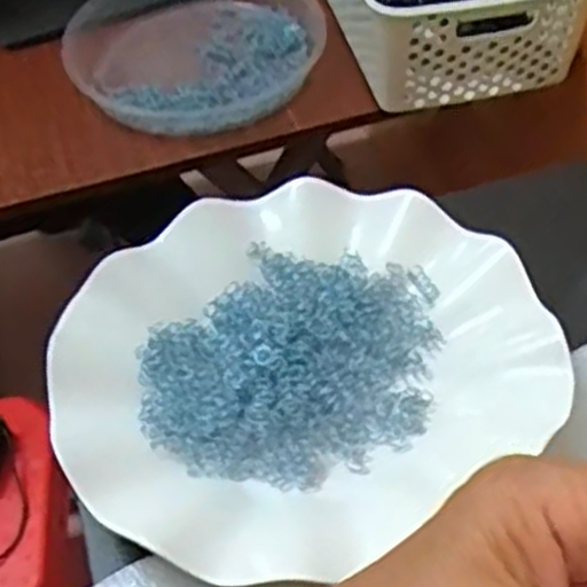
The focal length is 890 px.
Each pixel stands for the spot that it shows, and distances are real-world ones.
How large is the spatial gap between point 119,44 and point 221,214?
535 millimetres

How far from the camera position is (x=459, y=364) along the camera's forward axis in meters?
0.340

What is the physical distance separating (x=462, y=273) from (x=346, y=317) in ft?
0.174

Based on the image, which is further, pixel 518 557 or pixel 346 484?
pixel 346 484

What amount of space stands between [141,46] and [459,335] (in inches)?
24.49

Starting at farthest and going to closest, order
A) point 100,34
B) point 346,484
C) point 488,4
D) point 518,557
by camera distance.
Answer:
point 100,34 → point 488,4 → point 346,484 → point 518,557

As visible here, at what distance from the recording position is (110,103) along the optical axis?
79.6 cm

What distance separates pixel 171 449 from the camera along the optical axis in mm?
322

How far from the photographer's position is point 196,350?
0.347 metres

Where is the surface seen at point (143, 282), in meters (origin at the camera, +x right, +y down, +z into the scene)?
(-0.062, -0.004, 0.370)

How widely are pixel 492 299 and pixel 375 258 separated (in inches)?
2.18

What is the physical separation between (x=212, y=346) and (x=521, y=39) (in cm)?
50.7

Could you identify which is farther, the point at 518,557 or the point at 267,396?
the point at 267,396

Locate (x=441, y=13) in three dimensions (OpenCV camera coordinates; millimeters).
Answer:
(116, -219, 700)

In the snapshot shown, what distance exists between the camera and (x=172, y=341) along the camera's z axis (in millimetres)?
352

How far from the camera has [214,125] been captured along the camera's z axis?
77.9 cm

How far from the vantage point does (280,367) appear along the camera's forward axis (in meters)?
0.329

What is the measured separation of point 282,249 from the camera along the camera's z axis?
380 millimetres

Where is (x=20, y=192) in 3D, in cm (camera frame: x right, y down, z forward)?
(-23.2, -8.6, 76.1)

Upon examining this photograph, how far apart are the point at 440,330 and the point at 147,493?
0.130 metres

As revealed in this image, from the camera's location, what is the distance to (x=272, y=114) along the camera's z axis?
31.24 inches

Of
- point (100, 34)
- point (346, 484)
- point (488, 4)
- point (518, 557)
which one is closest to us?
point (518, 557)

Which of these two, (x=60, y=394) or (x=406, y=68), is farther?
(x=406, y=68)
